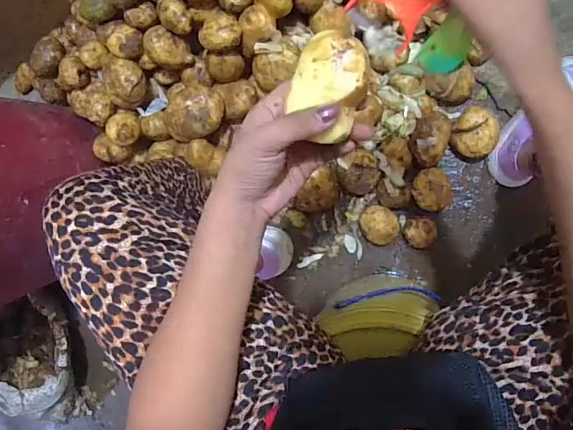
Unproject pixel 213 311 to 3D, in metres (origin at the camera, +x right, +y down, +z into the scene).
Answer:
(-0.055, 0.074, 0.330)

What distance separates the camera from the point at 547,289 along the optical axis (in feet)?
1.026

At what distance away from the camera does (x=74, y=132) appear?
2.361ft

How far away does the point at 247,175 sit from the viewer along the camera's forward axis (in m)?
0.320

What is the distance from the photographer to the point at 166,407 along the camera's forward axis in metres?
0.311

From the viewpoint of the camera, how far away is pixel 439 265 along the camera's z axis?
0.748 meters

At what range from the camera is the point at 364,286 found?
30.81 inches

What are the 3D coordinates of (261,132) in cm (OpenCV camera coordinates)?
(-1.7, -5.9, 31.2)

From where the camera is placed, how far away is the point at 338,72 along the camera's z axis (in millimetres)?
302

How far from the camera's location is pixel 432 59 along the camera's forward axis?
669 millimetres

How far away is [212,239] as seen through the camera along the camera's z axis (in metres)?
0.336
